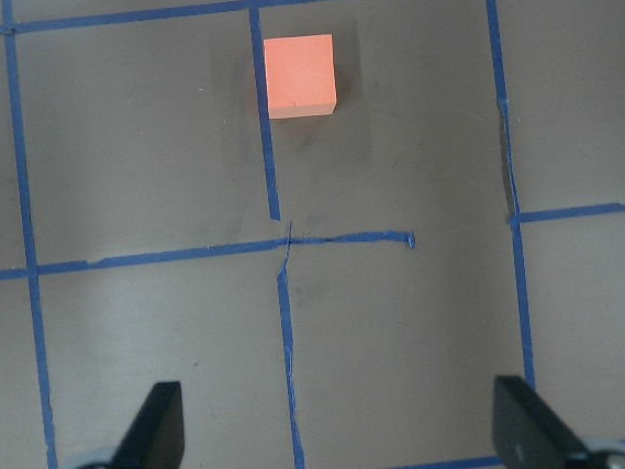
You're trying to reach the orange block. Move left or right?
Left for the orange block.
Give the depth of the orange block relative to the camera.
I'd say 44.8 cm.
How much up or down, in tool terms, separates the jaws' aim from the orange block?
14.0 cm up relative to the gripper axis.
